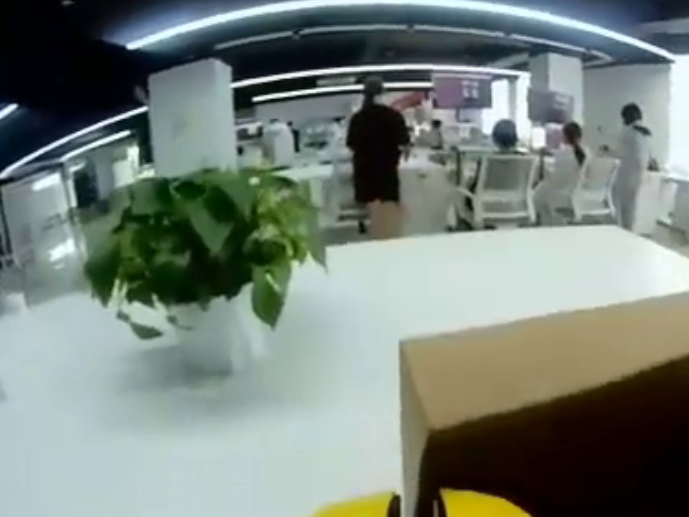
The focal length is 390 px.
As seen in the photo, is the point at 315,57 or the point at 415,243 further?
the point at 315,57

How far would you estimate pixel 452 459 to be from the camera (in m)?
0.109

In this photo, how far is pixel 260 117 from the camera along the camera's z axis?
6276 millimetres

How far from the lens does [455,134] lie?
3.363 metres

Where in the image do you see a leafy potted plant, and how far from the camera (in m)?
(203, 242), 0.440 m

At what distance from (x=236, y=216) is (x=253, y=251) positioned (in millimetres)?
77

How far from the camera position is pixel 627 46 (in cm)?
396.4

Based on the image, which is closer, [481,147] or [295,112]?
[481,147]

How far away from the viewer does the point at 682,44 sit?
10.232 ft

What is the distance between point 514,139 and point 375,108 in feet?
3.309

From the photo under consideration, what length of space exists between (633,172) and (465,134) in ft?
5.299

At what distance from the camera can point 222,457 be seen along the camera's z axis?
39.0 centimetres

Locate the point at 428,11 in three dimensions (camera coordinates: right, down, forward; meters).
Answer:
(0.872, -3.188, 4.119)

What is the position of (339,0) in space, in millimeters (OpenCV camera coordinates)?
(-200, -2714, 3410)

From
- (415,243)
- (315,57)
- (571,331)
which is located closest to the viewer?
(571,331)

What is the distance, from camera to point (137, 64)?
14.361 ft

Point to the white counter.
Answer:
[94,488]

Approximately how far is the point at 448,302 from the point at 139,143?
5878mm

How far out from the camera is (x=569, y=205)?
2738 millimetres
